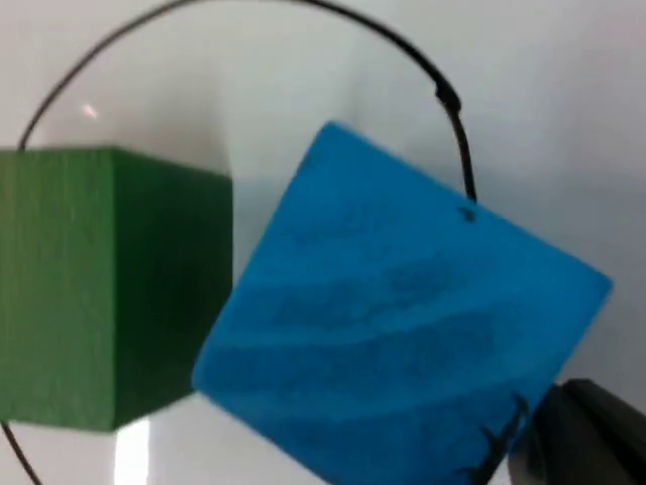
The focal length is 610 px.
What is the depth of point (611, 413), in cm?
10.2
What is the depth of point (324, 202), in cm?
9.3
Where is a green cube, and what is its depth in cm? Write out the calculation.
Location: (117, 236)
Opposite edges: (116, 149), (116, 427)
Size in the image = 427 - 149 = 278 px
Actual size ≈ 4.8 cm
Depth = focal length · actual size / size in the image = 610 · 4.8 / 278 = 10.5 cm
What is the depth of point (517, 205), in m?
0.136
